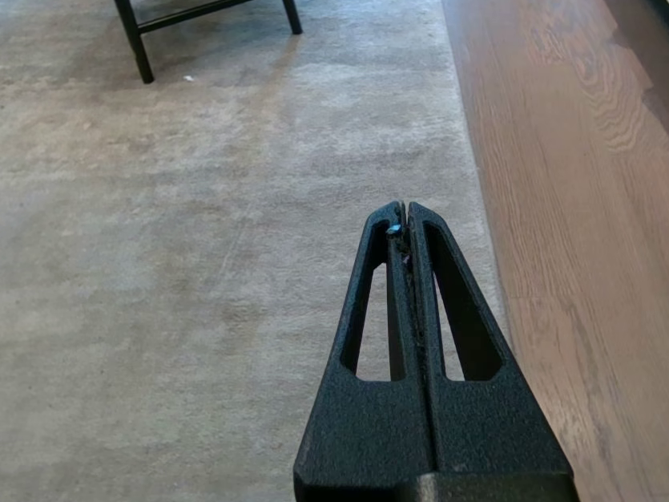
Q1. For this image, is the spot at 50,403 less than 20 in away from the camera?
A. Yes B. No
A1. B

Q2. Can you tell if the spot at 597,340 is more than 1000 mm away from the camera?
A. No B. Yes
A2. A

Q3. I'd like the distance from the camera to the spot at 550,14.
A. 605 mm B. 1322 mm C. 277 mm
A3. B

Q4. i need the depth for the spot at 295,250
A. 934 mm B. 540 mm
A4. A

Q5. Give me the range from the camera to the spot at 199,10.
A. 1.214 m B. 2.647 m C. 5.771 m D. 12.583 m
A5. A

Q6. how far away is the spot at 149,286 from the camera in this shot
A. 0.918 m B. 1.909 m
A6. A

